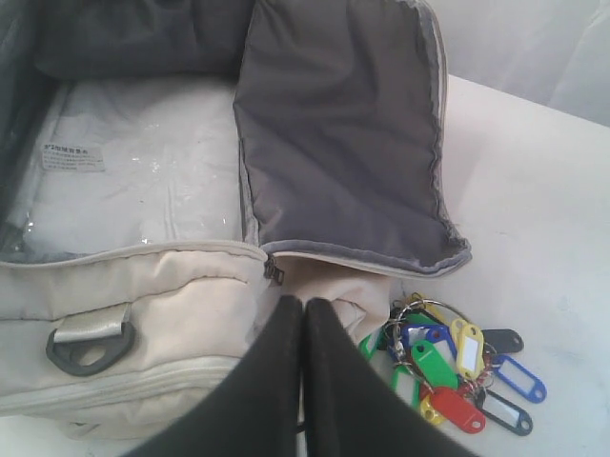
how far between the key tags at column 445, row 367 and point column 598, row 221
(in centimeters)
27 cm
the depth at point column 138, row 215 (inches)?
16 in
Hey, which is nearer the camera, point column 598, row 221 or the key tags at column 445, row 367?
The key tags at column 445, row 367
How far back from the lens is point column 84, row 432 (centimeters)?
35 cm
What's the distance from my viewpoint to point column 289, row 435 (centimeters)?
6 cm
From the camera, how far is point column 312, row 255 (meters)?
0.33 m
